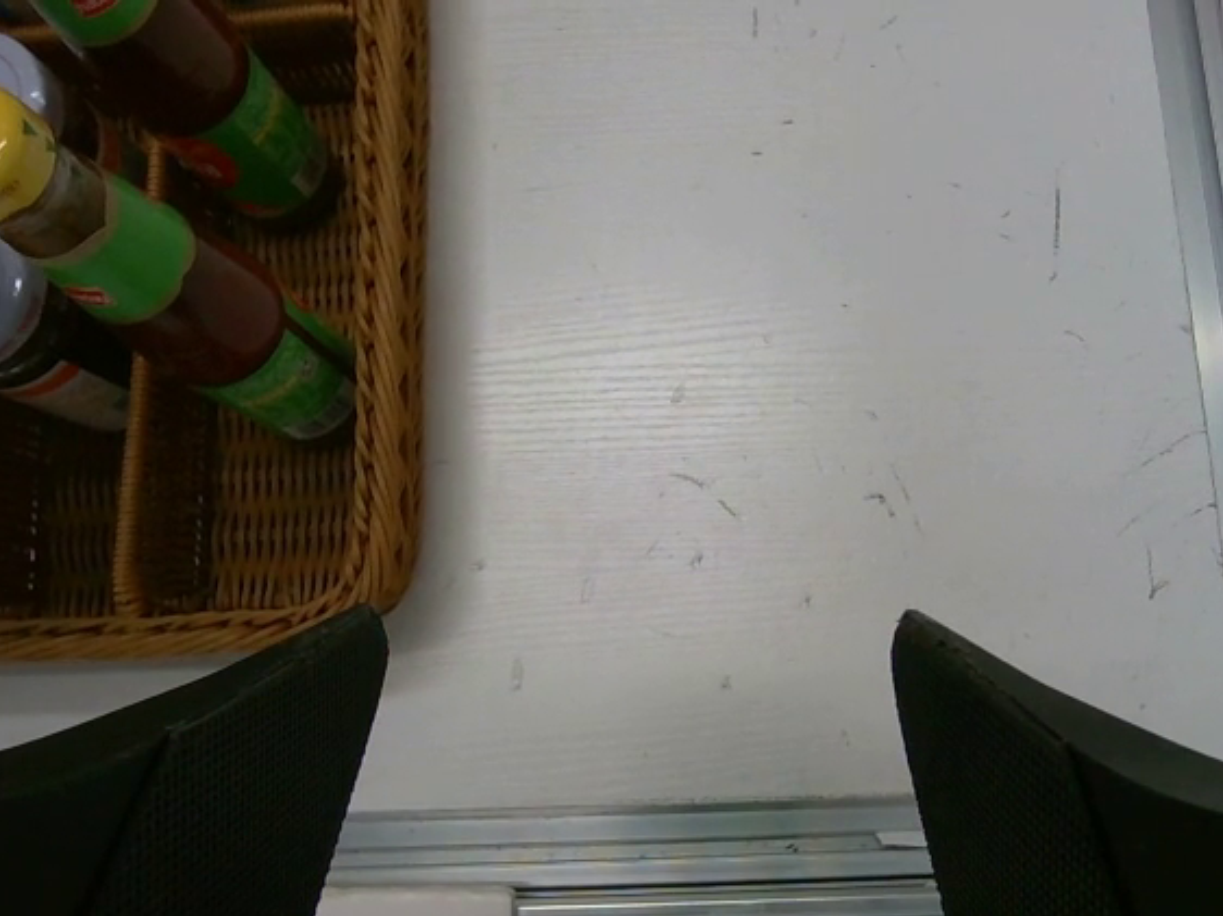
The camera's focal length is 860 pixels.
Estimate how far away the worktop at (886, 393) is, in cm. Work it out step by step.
True size ≈ 34.9 cm
Edge pixels: (426, 405), (1196, 386)
Size in pixels = √((1196 − 426)² + (405 − 386)²) = 770 px
Depth = focal length × true size / size in pixels = 860 × 34.9 / 770 = 39.0 cm
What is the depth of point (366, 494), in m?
0.331
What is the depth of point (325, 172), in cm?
39.2
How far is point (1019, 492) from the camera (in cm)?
37.6
